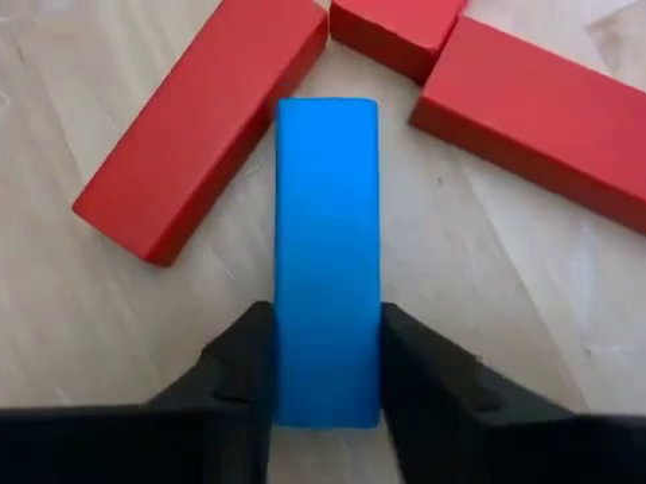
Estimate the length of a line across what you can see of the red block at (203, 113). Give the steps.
Actual size ≈ 2.5 cm
Edges: (162, 84), (251, 148)
Apparent size = √((251 − 162)² + (148 − 84)²) = 110 px
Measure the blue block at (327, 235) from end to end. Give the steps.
Actual size ≈ 7.1 cm
Edges: (327, 98), (327, 426)
Apparent size = 426 − 98 = 328 px
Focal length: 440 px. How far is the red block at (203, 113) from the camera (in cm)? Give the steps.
Depth = focal length × actual size / apparent size = 440 × 2.5 / 110 = 10.0 cm
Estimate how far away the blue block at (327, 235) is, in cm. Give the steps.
Depth = focal length × actual size / apparent size = 440 × 7.1 / 328 = 9.5 cm
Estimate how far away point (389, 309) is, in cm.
9.9
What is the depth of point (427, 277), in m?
0.106
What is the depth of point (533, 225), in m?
0.106
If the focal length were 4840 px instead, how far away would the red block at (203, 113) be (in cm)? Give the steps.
Depth = focal length × actual size / apparent size = 4840 × 2.5 / 110 = 110.0 cm
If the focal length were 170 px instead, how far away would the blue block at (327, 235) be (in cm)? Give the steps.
Depth = focal length × actual size / apparent size = 170 × 7.1 / 328 = 3.7 cm
